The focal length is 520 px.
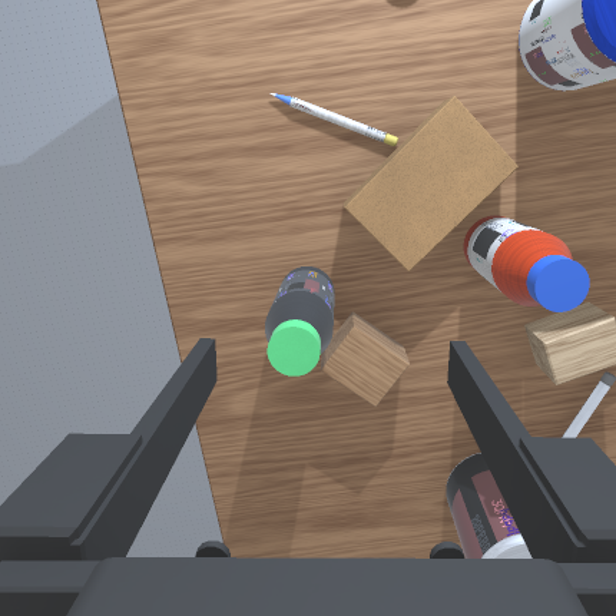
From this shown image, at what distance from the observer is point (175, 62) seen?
1.254 ft

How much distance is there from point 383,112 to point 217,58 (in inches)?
5.02

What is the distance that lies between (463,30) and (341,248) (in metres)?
0.18

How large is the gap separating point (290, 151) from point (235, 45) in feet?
0.27

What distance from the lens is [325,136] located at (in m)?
0.39

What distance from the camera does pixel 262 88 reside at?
38.3cm

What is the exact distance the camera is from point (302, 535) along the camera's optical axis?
0.49 meters

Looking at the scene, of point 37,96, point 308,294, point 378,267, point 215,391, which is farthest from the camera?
point 37,96

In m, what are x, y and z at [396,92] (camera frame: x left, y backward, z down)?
(-0.066, -0.378, -0.160)

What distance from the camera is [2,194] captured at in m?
1.27

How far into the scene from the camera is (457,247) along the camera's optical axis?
0.41 metres

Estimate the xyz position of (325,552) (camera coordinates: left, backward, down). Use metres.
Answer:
(-0.018, -0.496, 0.226)

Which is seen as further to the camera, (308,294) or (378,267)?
(378,267)

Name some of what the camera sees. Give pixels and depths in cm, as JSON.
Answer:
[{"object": "pen", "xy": [338, 119], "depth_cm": 37.9}, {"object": "box", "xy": [430, 184], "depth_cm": 35.5}, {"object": "bottle", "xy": [300, 321], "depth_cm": 30.6}, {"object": "block", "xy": [364, 360], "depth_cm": 39.7}]

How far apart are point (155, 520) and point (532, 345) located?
4.453 feet

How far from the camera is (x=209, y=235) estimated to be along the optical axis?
1.369ft

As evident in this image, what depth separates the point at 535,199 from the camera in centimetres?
39.4
